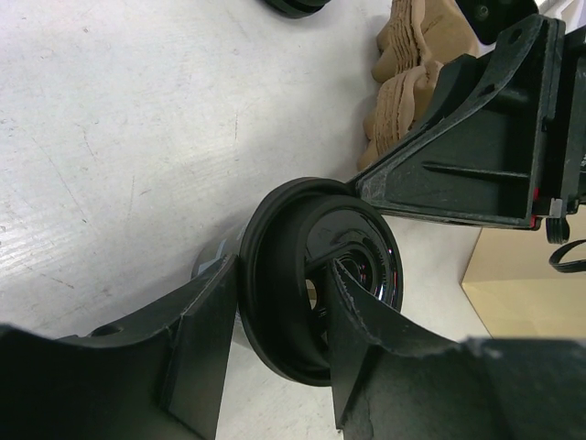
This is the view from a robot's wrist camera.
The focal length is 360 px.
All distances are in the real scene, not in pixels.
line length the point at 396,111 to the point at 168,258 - 0.188 metres
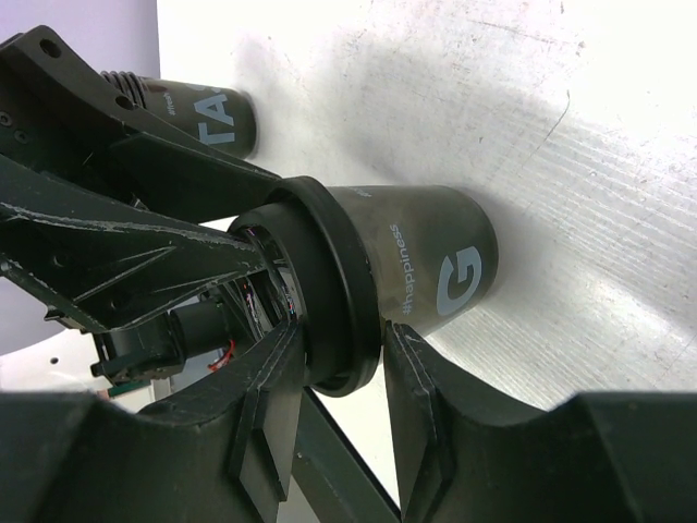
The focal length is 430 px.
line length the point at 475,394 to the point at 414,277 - 0.081 metres
